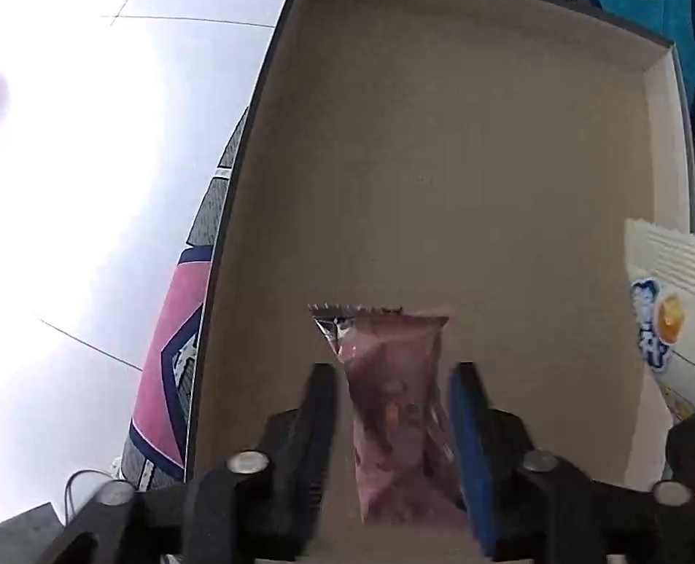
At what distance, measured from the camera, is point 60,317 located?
0.756 metres

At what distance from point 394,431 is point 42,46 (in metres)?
1.285

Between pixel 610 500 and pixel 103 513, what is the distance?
0.095 metres

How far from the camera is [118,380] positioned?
2.401 feet

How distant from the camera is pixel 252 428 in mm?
181

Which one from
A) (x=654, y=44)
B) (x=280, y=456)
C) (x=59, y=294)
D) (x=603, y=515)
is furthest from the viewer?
(x=59, y=294)

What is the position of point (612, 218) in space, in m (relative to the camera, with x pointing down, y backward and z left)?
(-0.029, -0.183, -0.124)

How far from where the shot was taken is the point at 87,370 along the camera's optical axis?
73.9 centimetres

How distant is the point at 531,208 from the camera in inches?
7.31

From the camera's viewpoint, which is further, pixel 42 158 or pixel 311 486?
pixel 42 158

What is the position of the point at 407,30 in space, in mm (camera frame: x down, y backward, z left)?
(-125, -198, -27)

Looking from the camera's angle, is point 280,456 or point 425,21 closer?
point 280,456

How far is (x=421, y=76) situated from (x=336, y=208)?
7.7cm

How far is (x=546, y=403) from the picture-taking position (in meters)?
0.176

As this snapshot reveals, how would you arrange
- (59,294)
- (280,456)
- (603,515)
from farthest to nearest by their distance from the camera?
(59,294)
(280,456)
(603,515)

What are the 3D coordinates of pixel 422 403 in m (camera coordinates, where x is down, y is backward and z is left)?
(0.032, -0.113, -0.019)

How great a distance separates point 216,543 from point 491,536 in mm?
46

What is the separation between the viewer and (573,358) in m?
0.177

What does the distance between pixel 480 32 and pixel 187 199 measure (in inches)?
26.04

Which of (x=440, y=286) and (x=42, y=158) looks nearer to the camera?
(x=440, y=286)

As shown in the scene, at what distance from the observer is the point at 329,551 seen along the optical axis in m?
0.171

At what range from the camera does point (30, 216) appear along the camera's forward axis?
2.590ft

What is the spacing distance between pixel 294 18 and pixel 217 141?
0.626m
